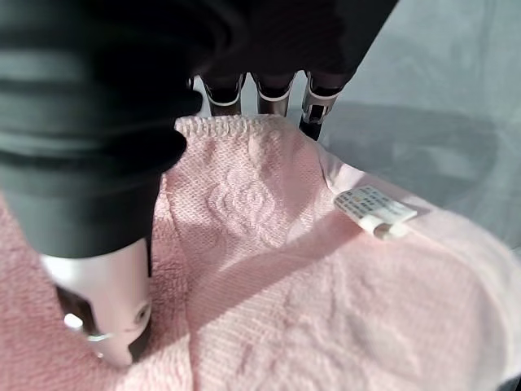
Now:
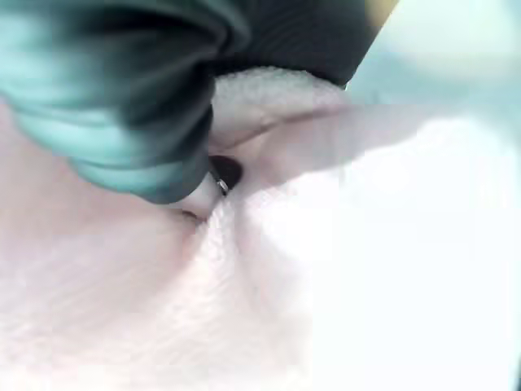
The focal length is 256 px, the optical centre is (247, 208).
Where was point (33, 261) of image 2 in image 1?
out of view
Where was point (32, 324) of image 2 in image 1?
out of view
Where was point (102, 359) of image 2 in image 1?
out of view
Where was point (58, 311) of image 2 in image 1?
out of view
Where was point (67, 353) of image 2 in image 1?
out of view
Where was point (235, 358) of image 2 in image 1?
out of view
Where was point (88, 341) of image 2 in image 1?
out of view
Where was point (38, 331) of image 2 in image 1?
out of view
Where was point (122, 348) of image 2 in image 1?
out of view
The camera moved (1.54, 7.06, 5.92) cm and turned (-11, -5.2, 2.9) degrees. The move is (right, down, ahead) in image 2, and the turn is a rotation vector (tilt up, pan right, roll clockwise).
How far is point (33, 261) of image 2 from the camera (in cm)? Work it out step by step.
Same point in image 1: out of view, so can't triangulate
Estimated depth ≈ 8.5 cm
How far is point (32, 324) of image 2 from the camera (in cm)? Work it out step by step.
Same point in image 1: out of view, so can't triangulate
Estimated depth ≈ 7.6 cm
